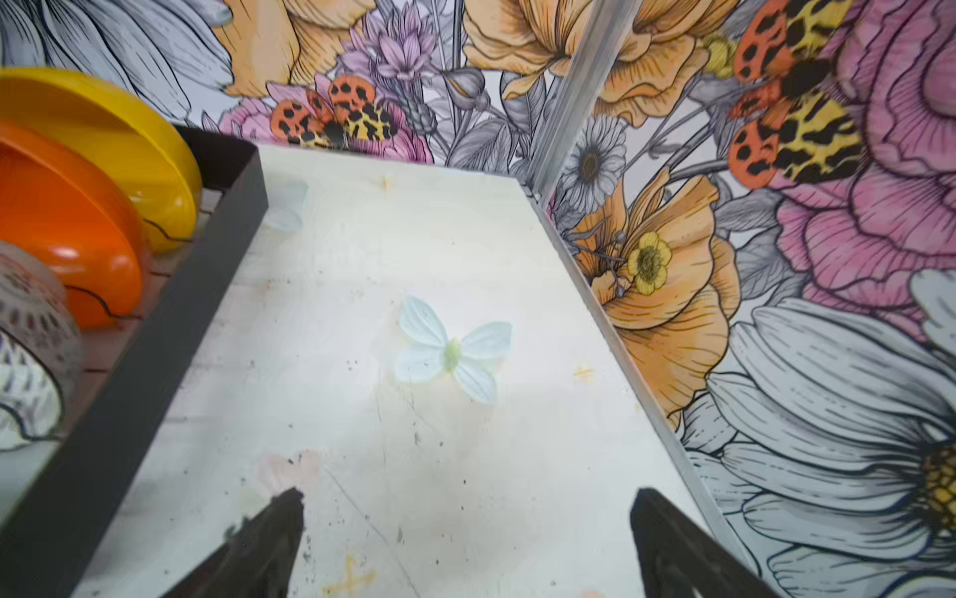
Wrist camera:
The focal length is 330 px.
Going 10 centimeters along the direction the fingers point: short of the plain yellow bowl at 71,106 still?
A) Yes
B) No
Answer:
A) Yes
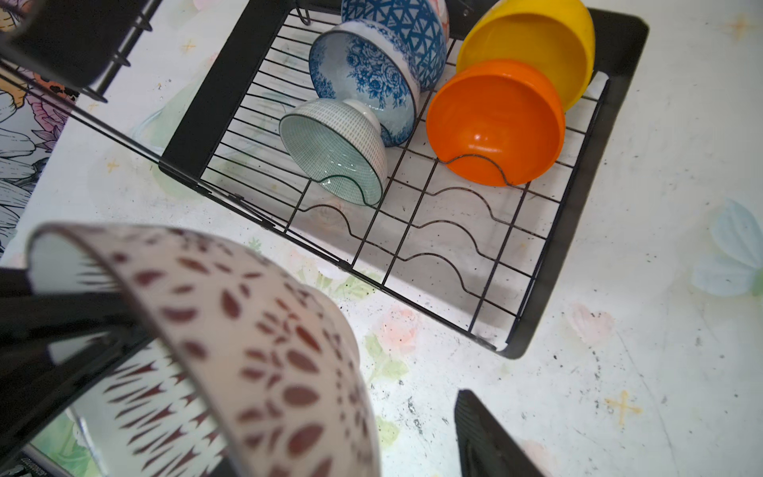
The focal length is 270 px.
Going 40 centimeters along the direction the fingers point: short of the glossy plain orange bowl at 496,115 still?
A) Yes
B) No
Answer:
B) No
